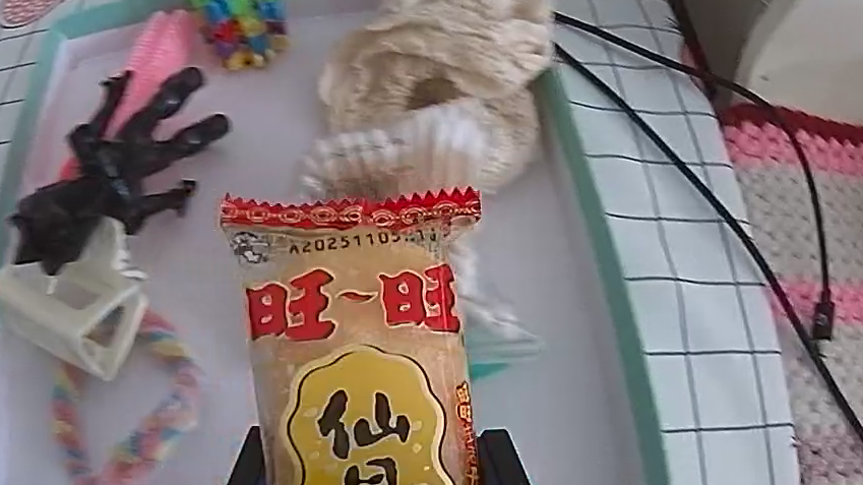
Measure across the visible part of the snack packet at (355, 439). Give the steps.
Real size ≈ 3.7 cm
Opposite edges: (263, 443), (472, 434)
Apparent size = √((472 − 263)² + (443 − 434)²) = 209 px
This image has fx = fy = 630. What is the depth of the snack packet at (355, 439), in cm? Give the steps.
Depth = focal length × real size ÷ apparent size = 630 × 3.7 ÷ 209 = 11.2 cm
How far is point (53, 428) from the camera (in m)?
0.21
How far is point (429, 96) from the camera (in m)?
0.24
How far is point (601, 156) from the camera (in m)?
0.25
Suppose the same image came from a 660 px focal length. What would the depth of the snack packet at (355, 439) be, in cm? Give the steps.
Depth = focal length × real size ÷ apparent size = 660 × 3.7 ÷ 209 = 11.7 cm
